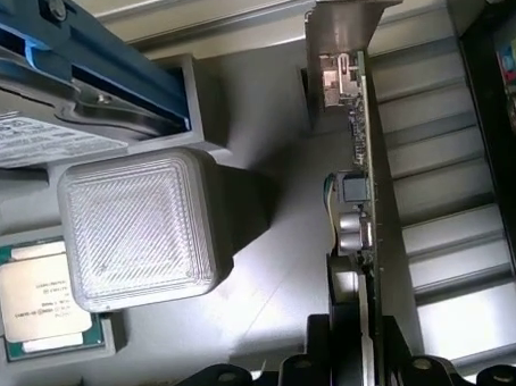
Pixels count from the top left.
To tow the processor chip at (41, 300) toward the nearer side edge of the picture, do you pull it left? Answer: yes
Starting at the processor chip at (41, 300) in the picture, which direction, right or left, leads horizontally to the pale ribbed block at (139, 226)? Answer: right
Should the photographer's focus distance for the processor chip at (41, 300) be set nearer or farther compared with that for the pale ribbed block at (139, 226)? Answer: farther
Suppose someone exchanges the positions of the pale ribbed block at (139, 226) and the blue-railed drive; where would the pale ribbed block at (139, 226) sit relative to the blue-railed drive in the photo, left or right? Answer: left
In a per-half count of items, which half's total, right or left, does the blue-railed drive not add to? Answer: right
